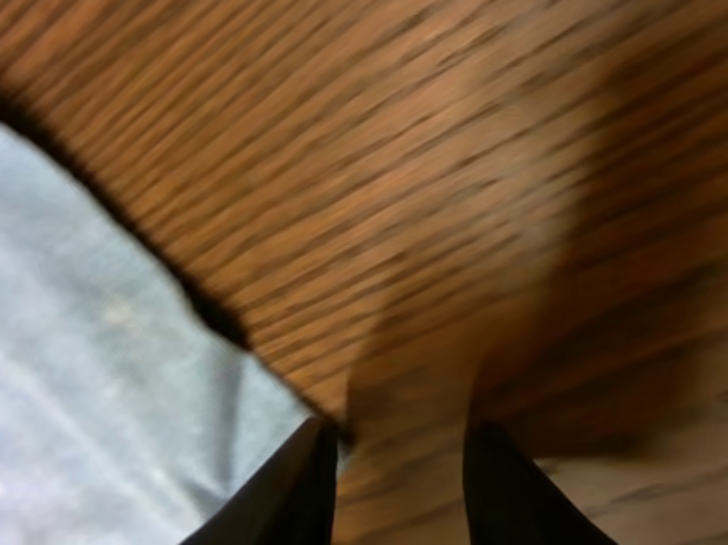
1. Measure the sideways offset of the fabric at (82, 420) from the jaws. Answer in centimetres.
Left 8 cm
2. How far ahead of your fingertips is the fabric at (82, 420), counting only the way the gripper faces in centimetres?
3 cm
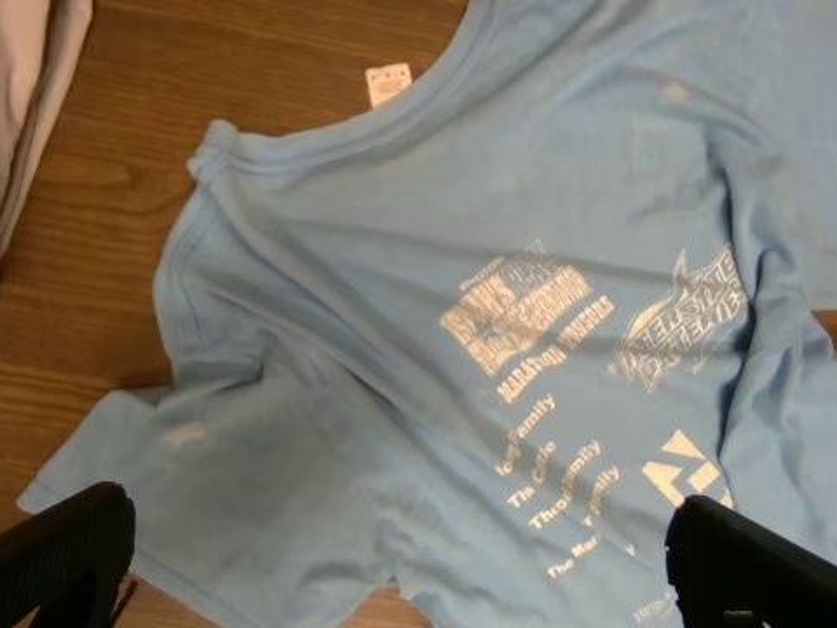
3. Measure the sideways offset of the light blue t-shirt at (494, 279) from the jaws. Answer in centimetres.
Right 5 cm
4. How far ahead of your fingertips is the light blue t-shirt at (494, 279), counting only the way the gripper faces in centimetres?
25 cm
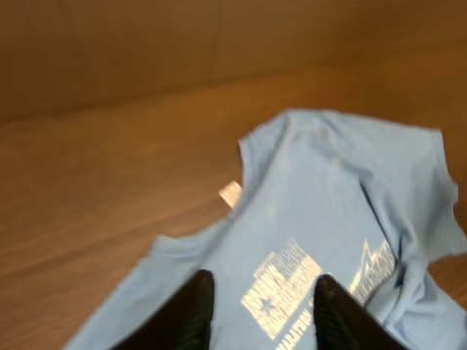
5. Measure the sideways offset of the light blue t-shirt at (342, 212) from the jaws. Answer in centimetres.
Right 9 cm
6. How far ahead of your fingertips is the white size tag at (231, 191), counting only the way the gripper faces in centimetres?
26 cm
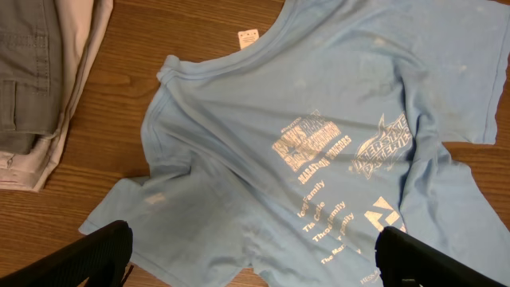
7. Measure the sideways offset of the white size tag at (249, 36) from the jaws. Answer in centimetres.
Left 1 cm
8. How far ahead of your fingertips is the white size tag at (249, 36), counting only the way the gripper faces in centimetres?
29 cm
